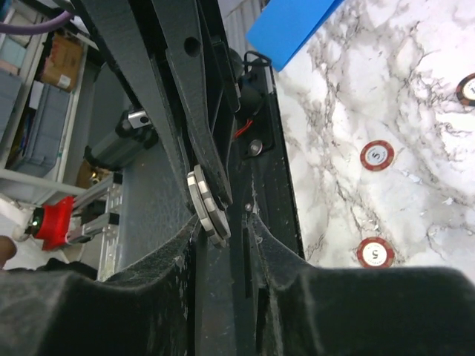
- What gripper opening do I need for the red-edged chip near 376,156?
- ~3.9 cm
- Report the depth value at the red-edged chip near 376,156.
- ~36.0 cm
